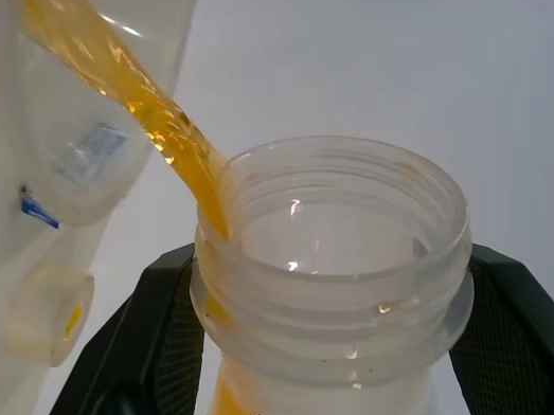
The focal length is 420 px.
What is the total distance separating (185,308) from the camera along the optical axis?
7.4 centimetres

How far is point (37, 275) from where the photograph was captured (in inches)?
17.17

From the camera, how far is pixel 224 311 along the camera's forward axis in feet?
0.236

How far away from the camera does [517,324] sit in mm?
67

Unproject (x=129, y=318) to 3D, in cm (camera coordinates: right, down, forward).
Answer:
(-2.4, 1.8, 6.6)

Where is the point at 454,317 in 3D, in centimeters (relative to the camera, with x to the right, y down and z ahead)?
(3.3, 2.0, 7.7)

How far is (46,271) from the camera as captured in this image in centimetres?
44.8

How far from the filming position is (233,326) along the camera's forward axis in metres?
0.071

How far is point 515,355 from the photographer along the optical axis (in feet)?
0.220

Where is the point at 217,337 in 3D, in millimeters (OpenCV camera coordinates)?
(-10, 23, 73)

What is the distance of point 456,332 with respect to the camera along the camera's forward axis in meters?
0.077

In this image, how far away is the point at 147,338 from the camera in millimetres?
62
